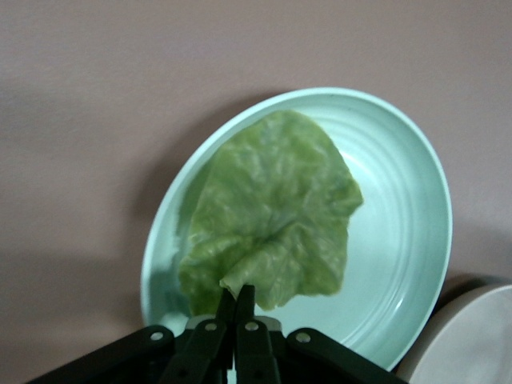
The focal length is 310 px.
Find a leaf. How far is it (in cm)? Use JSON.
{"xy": [275, 212], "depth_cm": 16.4}
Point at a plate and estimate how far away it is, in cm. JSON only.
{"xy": [399, 240], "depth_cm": 21.7}
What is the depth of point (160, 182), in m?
0.15
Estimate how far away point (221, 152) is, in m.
0.15
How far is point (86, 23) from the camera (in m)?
0.13
